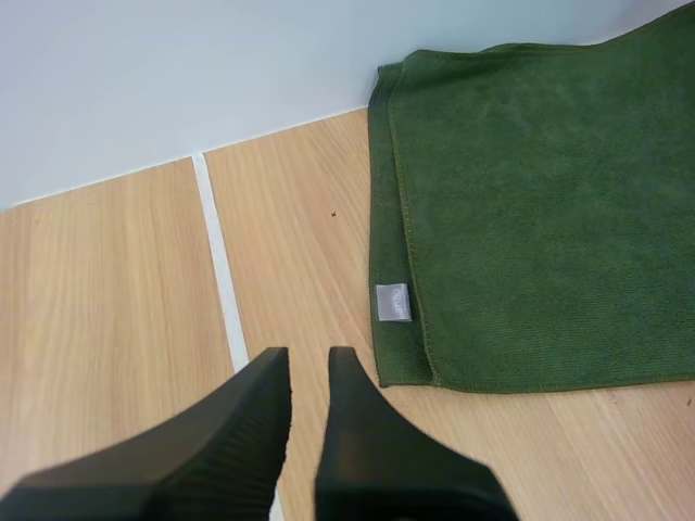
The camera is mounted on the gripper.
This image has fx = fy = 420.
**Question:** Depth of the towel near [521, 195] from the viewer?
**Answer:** 36.0 cm

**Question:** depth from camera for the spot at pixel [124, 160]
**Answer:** 39.3 cm

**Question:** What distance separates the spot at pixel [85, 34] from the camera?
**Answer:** 29.2 cm

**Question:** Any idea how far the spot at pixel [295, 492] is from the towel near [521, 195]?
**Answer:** 28.7 cm

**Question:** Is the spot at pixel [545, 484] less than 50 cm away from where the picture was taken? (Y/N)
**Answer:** Y

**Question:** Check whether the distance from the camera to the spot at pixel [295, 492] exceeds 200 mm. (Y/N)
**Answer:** Y

